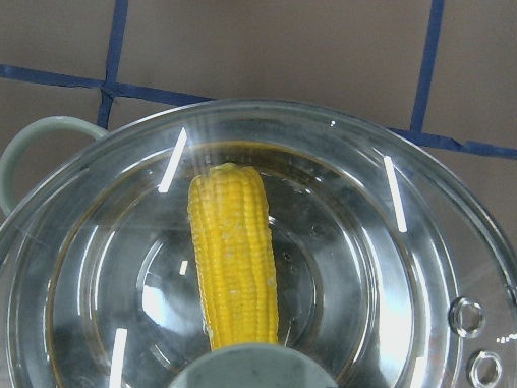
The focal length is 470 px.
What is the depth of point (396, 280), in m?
0.251
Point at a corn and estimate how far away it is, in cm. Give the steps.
Pixel: (229, 208)
Opposite edges: (196, 259), (272, 250)
Apparent size = sqrt((272 - 196)^2 + (259 - 250)^2) = 77 px
Actual size ≈ 4.6 cm
Distance = focal length * actual size / apparent size = 470 * 4.6 / 77 = 28.1 cm
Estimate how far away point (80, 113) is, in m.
0.365
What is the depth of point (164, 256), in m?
0.290
